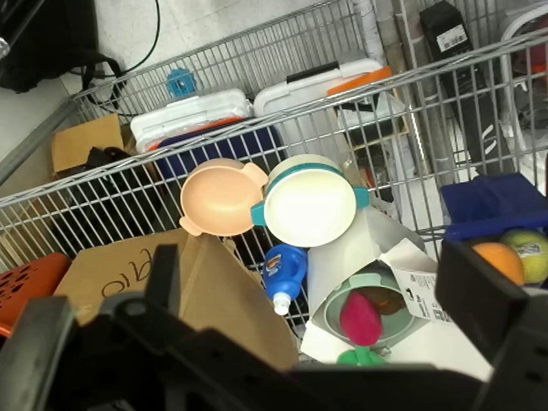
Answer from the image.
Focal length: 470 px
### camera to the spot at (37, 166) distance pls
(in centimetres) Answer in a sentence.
The estimated depth of the spot at (37, 166) from the camera is 111.2 cm.

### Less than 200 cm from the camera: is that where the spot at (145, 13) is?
Yes

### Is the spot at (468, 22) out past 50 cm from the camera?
Yes

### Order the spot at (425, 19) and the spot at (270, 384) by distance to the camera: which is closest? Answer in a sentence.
Of the spot at (425, 19) and the spot at (270, 384), nearest the camera position is the spot at (270, 384).

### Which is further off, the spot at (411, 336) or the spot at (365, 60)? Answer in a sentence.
Seen from the camera, of the spot at (411, 336) and the spot at (365, 60) the further one is the spot at (365, 60).

